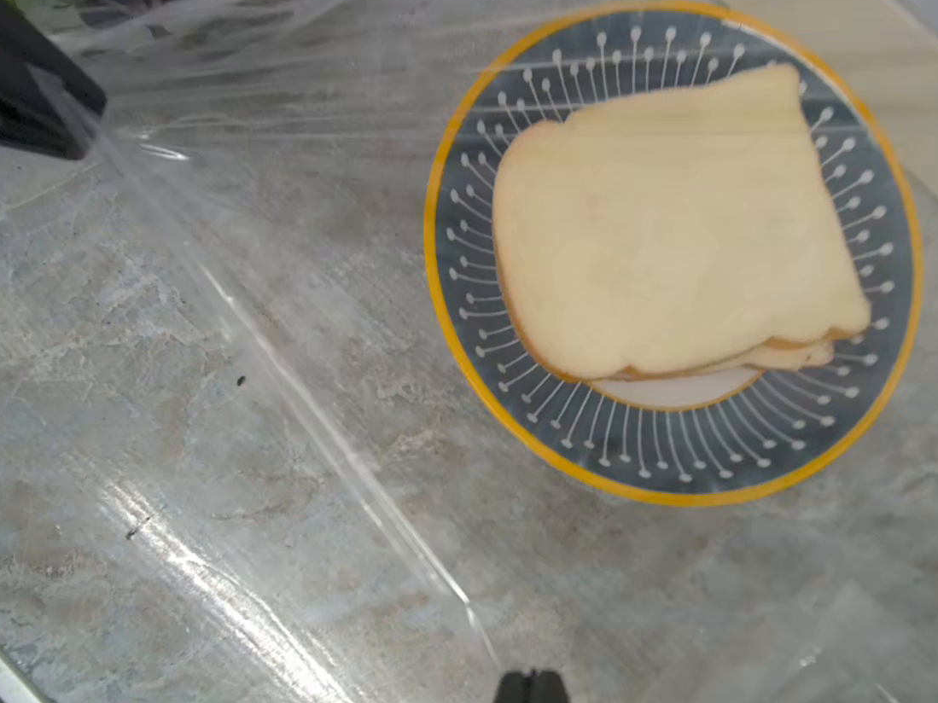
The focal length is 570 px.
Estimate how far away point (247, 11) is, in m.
0.284
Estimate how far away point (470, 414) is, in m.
0.254
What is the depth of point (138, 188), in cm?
26.1
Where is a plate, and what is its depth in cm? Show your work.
Location: (719, 438)
Edge pixels: (427, 266), (919, 242)
Apparent span = sqrt((919 - 427)^2 + (266 - 242)^2) = 493 px
Real span ≈ 21.7 cm
Depth = focal length * real span / apparent span = 570 * 21.7 / 493 = 25.1 cm
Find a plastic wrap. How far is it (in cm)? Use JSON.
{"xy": [719, 623], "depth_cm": 24.6}
